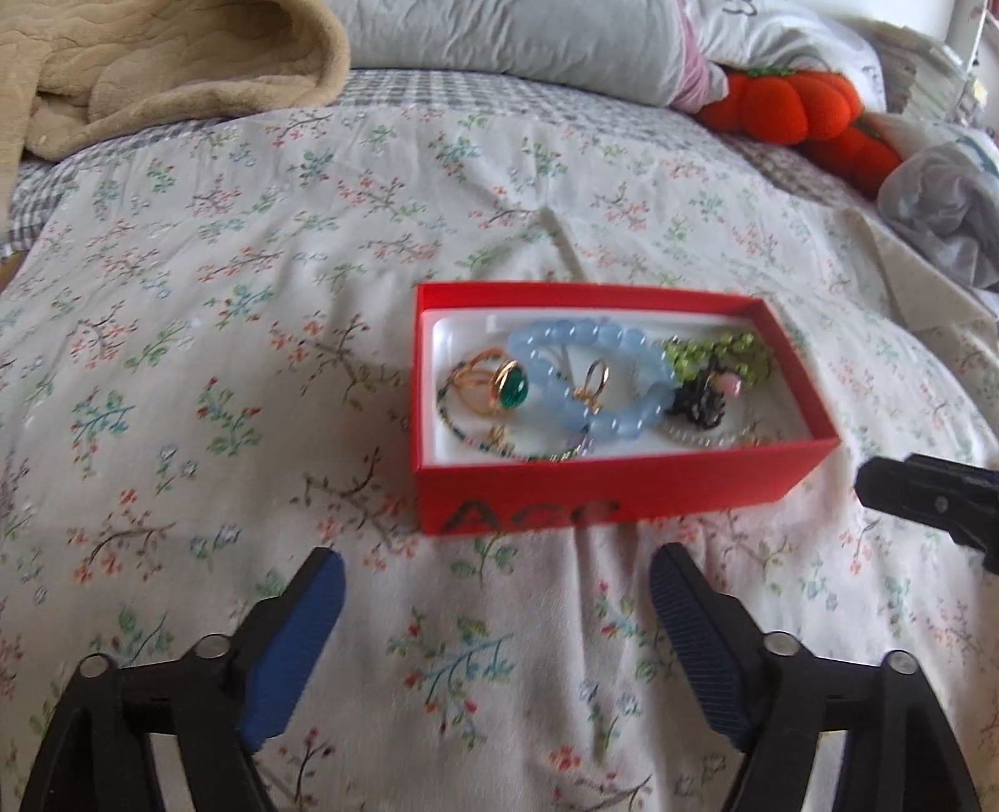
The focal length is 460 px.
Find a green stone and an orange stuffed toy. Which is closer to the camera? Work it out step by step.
Green stone: at (515, 387), depth ≈ 17.6 cm
Orange stuffed toy: at (775, 105), depth ≈ 54.0 cm
Depths: 17.6 < 54.0
Closer: green stone
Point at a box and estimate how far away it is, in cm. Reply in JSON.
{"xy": [480, 491], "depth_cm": 15.3}
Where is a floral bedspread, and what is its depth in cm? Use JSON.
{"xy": [206, 322], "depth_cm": 22.4}
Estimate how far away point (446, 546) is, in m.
0.181
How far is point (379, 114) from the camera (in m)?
0.352
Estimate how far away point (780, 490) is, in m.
0.190
